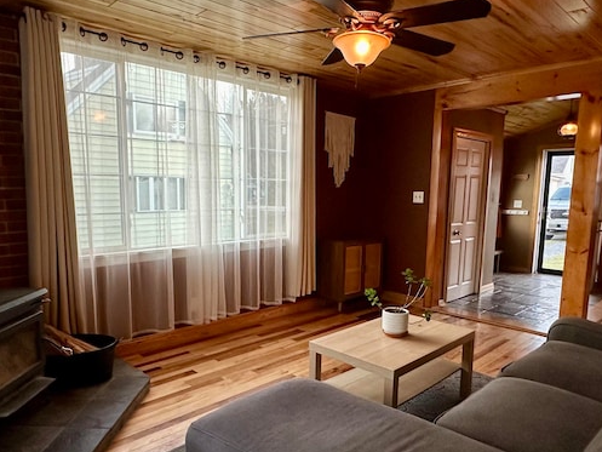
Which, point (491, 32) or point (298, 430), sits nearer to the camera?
point (298, 430)

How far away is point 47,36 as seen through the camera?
281 cm

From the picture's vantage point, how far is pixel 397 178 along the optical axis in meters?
5.11

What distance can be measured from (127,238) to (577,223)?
144 inches

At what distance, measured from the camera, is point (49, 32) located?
9.23 feet

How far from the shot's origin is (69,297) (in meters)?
2.96

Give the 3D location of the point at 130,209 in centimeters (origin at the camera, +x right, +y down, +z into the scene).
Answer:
(-132, -13, 330)

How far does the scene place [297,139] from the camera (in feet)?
14.5

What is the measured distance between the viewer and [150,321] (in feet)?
11.5

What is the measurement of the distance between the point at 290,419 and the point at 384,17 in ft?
6.18

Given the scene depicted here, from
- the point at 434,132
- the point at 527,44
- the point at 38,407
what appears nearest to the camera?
the point at 38,407

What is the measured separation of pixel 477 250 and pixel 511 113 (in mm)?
2274

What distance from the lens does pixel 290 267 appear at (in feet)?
14.8

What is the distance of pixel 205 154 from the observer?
370 centimetres

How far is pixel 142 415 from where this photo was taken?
8.13 feet

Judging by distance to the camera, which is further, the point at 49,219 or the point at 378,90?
the point at 378,90

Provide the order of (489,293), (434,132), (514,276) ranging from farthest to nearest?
(514,276) → (489,293) → (434,132)

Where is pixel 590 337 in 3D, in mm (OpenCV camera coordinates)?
(1531, 593, 2305)

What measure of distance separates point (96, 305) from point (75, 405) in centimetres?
93

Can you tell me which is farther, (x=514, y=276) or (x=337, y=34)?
(x=514, y=276)

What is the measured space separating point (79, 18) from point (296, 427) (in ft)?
9.72

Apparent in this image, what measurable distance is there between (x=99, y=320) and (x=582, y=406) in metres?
3.04

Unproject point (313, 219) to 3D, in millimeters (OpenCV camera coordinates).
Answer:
(127, -61, 4659)
